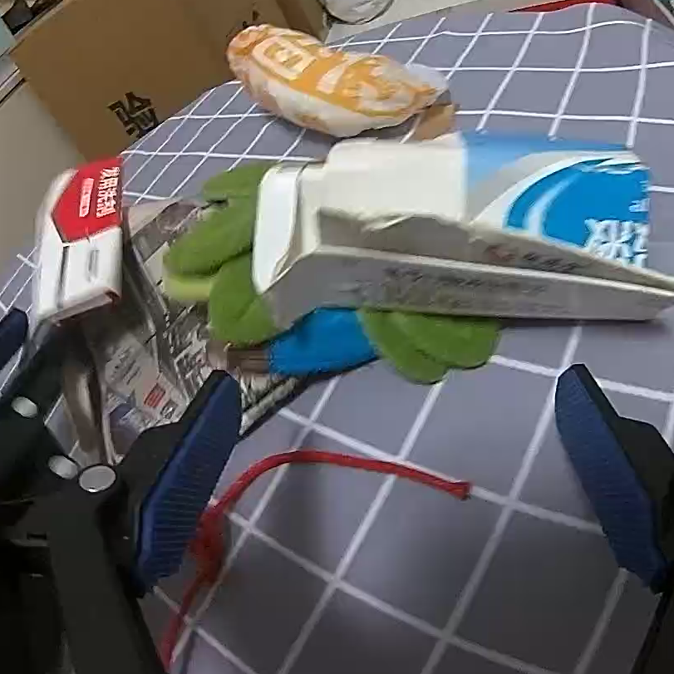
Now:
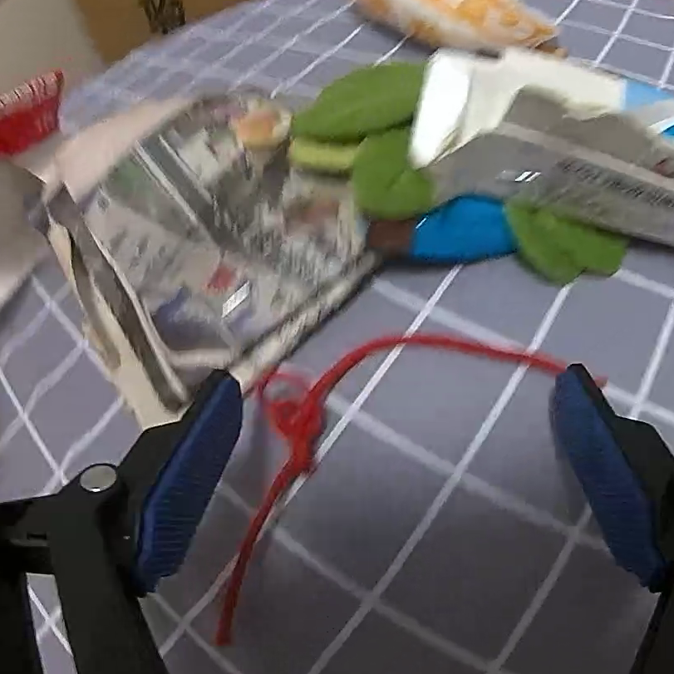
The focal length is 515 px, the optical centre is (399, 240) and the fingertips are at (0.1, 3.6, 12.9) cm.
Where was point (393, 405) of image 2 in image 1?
[283, 519]
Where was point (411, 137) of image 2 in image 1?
[253, 264]
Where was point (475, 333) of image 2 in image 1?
[350, 445]
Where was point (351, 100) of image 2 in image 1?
[211, 230]
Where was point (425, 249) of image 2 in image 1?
[287, 367]
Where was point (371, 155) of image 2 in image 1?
[224, 285]
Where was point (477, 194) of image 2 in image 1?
[328, 306]
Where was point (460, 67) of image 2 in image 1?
[288, 184]
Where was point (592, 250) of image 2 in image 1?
[452, 345]
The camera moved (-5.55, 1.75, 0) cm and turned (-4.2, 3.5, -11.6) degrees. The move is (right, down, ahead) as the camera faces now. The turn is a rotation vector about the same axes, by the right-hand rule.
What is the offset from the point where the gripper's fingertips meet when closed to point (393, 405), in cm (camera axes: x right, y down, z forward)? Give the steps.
In image 1: (283, 519)
Lens distortion: too large to triangulate
Depth ≈ 13.3 cm
Right of the camera = (x − centre x) × depth / focal length = (393 − 399) × 13.3 / 515 = -0.2 cm
Down from the camera = (y − centre y) × depth / focal length = (405 − 240) × 13.3 / 515 = 4.3 cm
From the fingertips = (right, down, depth) − fingertips = (-0.2, 4.3, 13.3) − (0.1, 3.6, 12.9) = (-0.3, 0.7, 0.4) cm
Would closing now pinch that exact spot? yes
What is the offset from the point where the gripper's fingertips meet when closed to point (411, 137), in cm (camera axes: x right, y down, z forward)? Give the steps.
In image 1: (253, 264)
Lens distortion: small
With the camera's turn undone = (253, 264) rotated by (4.2, -3.5, 11.6) degrees = (220, 193)
Parallax in x = 220 − 411 = -191 px
Pixels from centre = 220 − 399 = -179 px
Depth = (focal length × move right − pixels from centre × move ahead) / parallax = (515 × (-5.55) − (-179) × 0) / (-191) = (-2858.25 − 0) / (-191) = -2858.25 / (-191) = 15.0 cm
Right of the camera = (x − centre x) × depth / focal length = (411 − 399) × 15.0 / 515 = 0.3 cm
Down from the camera = (y − centre y) × depth / focal length = (137 − 240) × 15.0 / 515 = -3.0 cm
From the fingertips = (right, down, depth) − fingertips = (0.3, -3.0, 15.0) − (0.1, 3.6, 12.9) = (0.2, -6.6, 2.1) cm
Would closing now pinch that exact spot? no
